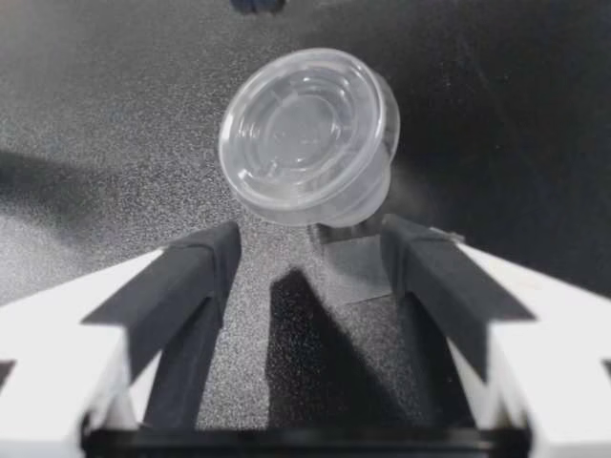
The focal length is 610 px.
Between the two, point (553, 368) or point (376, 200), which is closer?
point (553, 368)

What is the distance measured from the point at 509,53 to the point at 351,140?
61mm

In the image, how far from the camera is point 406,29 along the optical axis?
0.557 ft

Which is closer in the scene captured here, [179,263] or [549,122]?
[179,263]

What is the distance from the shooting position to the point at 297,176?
12.5 centimetres

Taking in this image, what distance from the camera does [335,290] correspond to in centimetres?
15.0

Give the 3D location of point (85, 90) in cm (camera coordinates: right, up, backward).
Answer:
(-7.7, 5.3, -21.6)

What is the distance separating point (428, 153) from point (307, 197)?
46mm

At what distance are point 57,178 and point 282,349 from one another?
0.11 metres

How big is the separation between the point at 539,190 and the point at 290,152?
5.8 centimetres

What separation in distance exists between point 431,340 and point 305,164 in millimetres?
45

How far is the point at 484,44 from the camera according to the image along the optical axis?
158mm

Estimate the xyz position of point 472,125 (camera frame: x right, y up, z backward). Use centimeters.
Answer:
(4.2, 2.8, -15.1)

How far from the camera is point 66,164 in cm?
20.6

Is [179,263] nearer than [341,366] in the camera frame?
Yes

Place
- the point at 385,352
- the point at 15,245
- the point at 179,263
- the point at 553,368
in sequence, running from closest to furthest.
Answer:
the point at 553,368 < the point at 179,263 < the point at 385,352 < the point at 15,245

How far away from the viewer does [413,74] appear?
16.3 centimetres

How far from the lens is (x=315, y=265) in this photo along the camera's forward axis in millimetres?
155

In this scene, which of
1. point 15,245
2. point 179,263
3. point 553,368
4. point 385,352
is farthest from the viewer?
point 15,245

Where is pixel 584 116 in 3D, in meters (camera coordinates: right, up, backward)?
(0.065, 0.028, -0.140)

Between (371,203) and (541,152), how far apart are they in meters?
0.04

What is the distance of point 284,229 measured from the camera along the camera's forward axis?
0.16m

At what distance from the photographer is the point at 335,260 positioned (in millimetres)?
153
